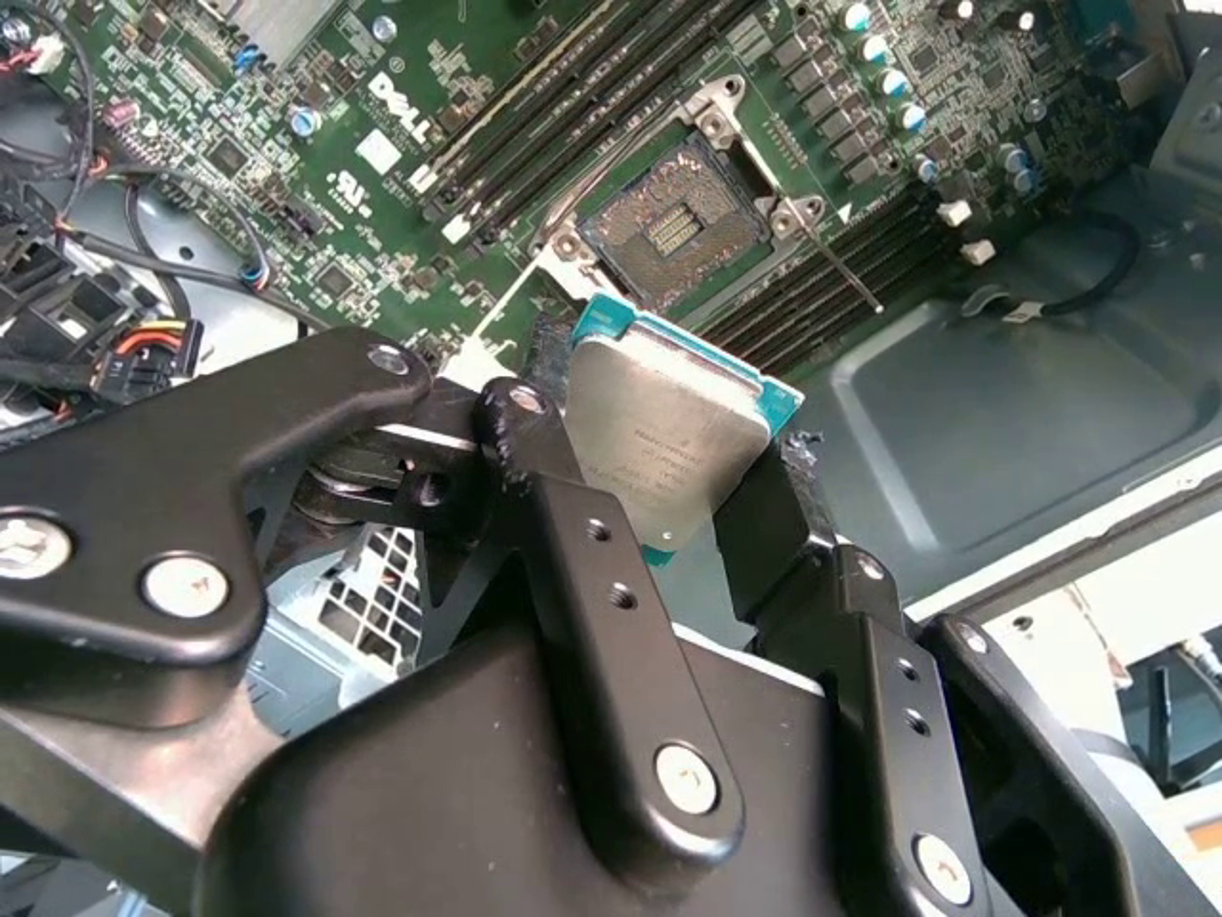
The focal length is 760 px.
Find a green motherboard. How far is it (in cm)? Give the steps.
Pixel: (711, 161)
Edge pixels: (216, 186), (1077, 186)
Span in pixels = 1077 - 216 = 861 px
Real span ≈ 33.4 cm
Depth = focal length × real span / span in pixels = 760 × 33.4 / 861 = 29.5 cm
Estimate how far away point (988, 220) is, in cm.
29.5
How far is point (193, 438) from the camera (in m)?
0.077
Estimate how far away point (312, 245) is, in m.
0.305
